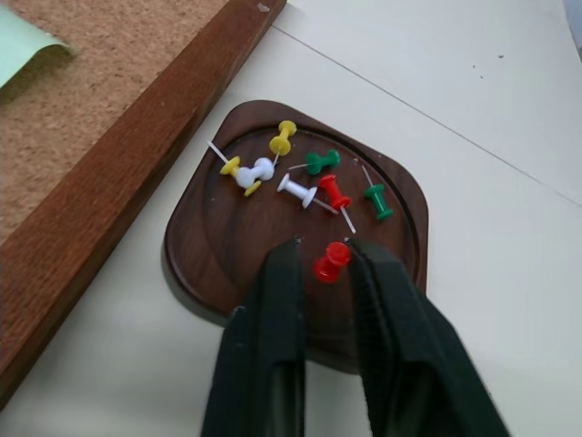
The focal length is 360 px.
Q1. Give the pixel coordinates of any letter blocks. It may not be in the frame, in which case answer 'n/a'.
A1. n/a

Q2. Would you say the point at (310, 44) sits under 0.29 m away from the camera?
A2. Yes

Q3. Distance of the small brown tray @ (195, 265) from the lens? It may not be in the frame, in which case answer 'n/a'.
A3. 0.102 m

